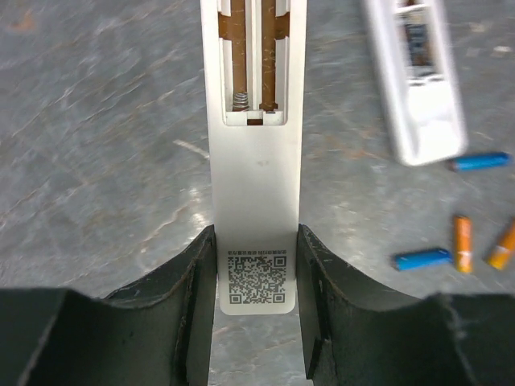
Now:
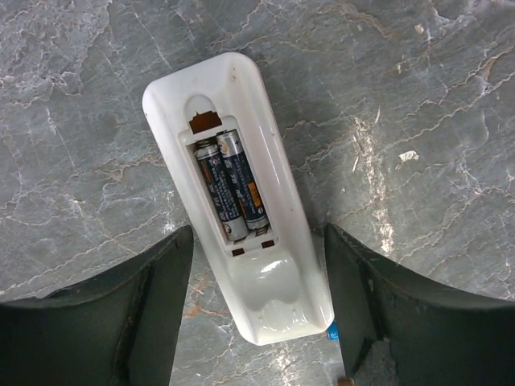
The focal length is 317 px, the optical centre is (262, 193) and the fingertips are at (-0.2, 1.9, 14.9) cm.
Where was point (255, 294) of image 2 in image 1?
[424, 116]
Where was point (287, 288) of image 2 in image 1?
[447, 110]
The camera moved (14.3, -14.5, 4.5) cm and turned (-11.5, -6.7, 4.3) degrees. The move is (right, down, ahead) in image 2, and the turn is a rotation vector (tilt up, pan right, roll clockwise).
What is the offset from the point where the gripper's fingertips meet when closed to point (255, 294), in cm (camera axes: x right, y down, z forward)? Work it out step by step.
Same point in image 1: (424, 116)
Lens distortion: small
Corrected for the turn = (424, 116) rotated by (11.5, 6.7, -4.3) degrees = (480, 19)
Disparity in y = 19 - 294 = -275 px
Pixels from centre = 19 - 193 = -174 px
Depth = (focal length * move down - pixels from centre * move ahead) / disparity = (317 * (-14.5) - (-174) * 4.5) / (-275) = (-4596.5 - (-783)) / (-275) = -3813.5 / (-275) = 13.9 cm
Right of the camera = (x - centre x) * depth / focal length = (255 - 262) * 13.9 / 317 = -0.3 cm
Down from the camera = (y - centre y) * depth / focal length = (294 - 193) * 13.9 / 317 = 4.4 cm
Offset = (right, down, depth) - fingertips = (-0.3, 4.4, 13.9) - (-0.2, 1.9, 14.9) = (-0.1, 2.5, -1.0) cm
Between the fingers? maybe
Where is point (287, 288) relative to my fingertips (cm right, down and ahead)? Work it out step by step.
Same point in image 1: (447, 110)
Lens distortion: small
Corrected for the turn = (447, 110) rotated by (11.5, 6.7, -4.3) degrees = (509, 8)
Disparity in y = 8 - 288 = -280 px
Pixels from centre = 8 - 193 = -185 px
Depth = (focal length * move down - pixels from centre * move ahead) / disparity = (317 * (-14.5) - (-185) * 4.5) / (-280) = (-4596.5 - (-832.5)) / (-280) = -3764 / (-280) = 13.4 cm
Right of the camera = (x - centre x) * depth / focal length = (287 - 262) * 13.4 / 317 = 1.1 cm
Down from the camera = (y - centre y) * depth / focal length = (288 - 193) * 13.4 / 317 = 4.0 cm
Offset = (right, down, depth) - fingertips = (1.1, 4.0, 13.4) - (-0.2, 1.9, 14.9) = (1.3, 2.1, -1.5) cm
Between the fingers? maybe
